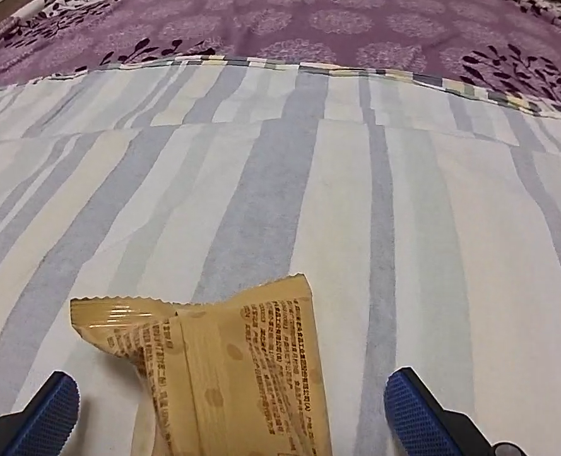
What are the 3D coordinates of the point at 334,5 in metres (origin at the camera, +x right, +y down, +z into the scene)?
(0.099, -0.367, 0.563)

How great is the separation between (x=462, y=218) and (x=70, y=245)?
19.1 centimetres

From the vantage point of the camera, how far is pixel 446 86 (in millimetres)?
386

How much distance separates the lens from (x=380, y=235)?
0.164 m

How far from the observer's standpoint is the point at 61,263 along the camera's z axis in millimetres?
163

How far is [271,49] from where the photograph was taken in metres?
0.457

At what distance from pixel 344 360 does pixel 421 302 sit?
0.127 feet

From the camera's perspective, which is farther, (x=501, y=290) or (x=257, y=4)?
(x=257, y=4)

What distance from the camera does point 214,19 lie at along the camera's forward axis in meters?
0.541

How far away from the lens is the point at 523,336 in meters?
0.125

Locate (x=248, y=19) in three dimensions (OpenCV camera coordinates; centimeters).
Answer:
(-3.9, -31.4, 52.5)

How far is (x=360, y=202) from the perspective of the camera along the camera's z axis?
0.180 meters

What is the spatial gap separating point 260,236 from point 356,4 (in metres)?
0.570

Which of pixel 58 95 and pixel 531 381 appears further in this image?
pixel 58 95

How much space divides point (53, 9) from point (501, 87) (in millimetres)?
977

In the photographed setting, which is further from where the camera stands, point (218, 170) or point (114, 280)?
point (218, 170)

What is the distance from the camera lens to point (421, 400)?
9.2 cm

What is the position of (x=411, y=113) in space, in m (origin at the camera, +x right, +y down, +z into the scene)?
(0.125, -0.108, 0.341)

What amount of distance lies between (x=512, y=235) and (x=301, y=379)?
0.415 ft

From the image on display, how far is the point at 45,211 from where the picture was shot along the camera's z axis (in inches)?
7.65

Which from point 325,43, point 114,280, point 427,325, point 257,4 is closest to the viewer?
point 427,325

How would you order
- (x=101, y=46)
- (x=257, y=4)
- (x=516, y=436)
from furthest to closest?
(x=257, y=4) > (x=101, y=46) > (x=516, y=436)

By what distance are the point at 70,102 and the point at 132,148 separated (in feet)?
0.767
